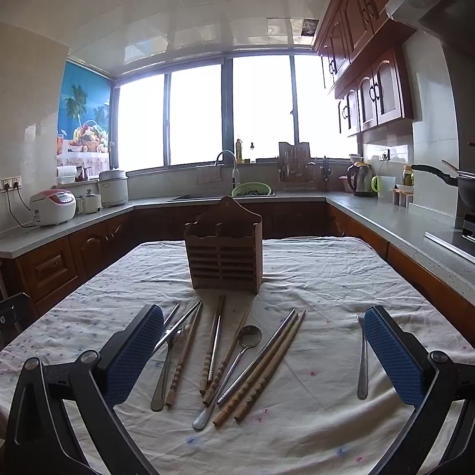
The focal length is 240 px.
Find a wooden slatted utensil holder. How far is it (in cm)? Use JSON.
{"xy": [223, 242], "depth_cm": 44.8}
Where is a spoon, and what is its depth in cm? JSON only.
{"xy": [249, 335], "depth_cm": 32.1}
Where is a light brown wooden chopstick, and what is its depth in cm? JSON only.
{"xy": [271, 368], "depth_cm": 26.7}
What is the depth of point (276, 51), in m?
1.894
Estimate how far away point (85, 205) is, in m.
1.342
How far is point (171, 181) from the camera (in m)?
2.142
